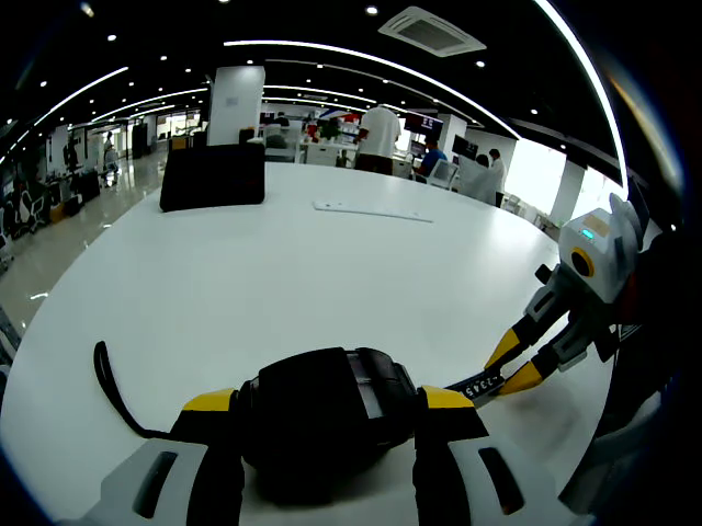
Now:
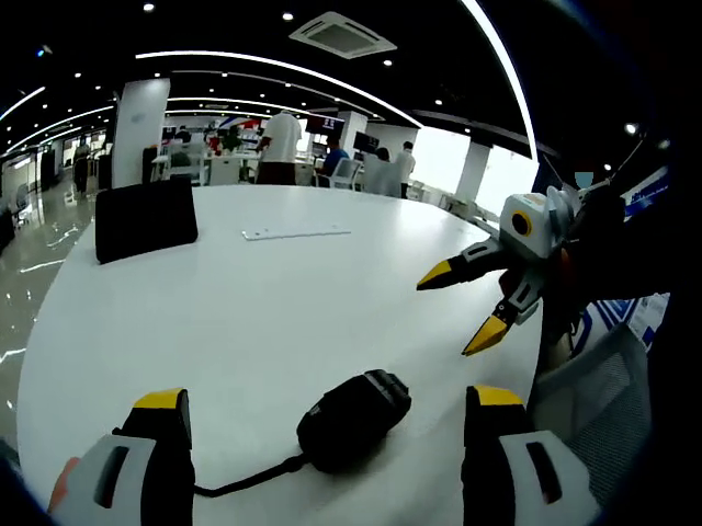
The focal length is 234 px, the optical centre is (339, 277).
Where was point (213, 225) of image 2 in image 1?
[284, 192]
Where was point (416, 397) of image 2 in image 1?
hidden
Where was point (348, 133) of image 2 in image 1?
[447, 135]
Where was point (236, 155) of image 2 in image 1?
[334, 144]
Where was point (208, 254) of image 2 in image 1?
[273, 216]
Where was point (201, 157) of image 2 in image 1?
[297, 142]
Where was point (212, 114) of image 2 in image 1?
[311, 104]
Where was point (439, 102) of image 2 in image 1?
[534, 112]
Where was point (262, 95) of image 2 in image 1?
[361, 90]
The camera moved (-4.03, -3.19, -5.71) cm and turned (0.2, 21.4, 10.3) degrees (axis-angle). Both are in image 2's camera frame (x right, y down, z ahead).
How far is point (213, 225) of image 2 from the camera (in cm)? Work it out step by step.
Same point in image 1: (284, 192)
Lens distortion: too large to triangulate
Depth by eye ≈ 50.0 cm
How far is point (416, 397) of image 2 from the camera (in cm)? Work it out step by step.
Same point in image 1: hidden, so can't triangulate
Depth by eye ≈ 23.6 cm
